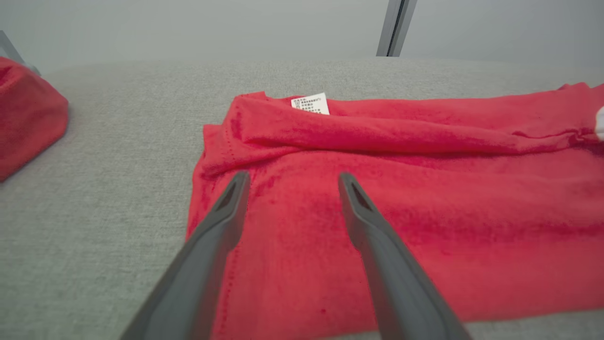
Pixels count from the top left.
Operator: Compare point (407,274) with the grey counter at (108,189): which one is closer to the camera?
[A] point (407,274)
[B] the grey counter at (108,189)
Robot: [A]
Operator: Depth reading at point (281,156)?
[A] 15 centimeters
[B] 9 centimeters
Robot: [A]
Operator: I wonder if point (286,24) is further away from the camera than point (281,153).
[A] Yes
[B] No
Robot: [A]
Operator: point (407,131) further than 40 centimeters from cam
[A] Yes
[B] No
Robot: [B]
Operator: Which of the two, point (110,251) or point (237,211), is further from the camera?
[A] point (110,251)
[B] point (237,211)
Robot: [A]
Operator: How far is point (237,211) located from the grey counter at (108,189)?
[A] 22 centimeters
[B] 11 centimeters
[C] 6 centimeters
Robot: [B]
